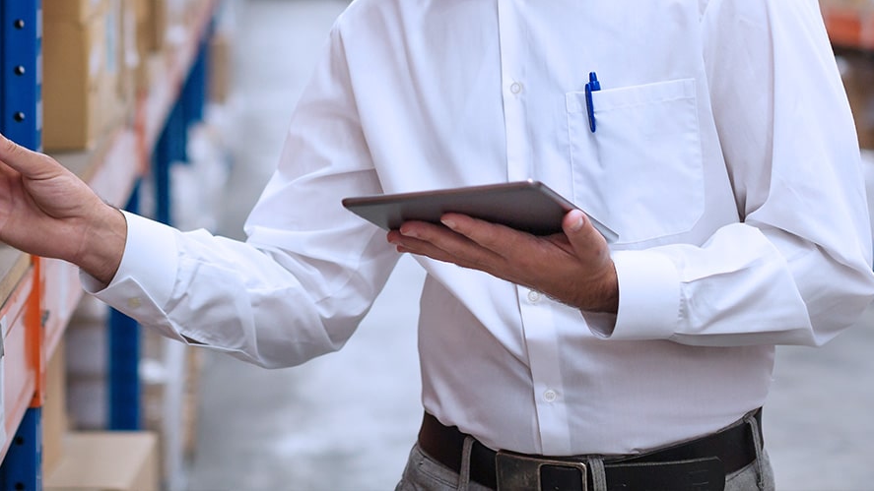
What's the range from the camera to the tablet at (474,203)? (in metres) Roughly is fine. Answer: Around 1.70 metres.
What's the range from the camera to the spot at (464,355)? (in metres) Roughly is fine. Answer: Around 1.99 metres.
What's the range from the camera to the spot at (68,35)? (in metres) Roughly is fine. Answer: Around 2.50 metres.
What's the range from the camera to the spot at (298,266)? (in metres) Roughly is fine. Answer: Around 2.04 metres.
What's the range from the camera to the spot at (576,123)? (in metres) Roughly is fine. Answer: Around 1.92 metres.
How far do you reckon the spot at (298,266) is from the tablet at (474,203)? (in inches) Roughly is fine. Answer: About 14 inches, straight-line.
